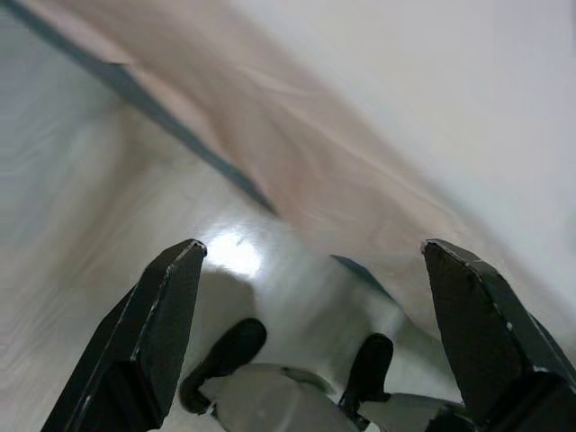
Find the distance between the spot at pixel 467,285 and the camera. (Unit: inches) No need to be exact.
3 in

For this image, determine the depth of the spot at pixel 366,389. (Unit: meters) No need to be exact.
0.68 m

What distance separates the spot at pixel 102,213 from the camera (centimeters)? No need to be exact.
62 cm

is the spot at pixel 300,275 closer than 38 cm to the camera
no

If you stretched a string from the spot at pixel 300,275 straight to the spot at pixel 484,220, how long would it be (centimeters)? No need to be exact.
46 cm

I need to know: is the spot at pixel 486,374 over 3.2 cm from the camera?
yes

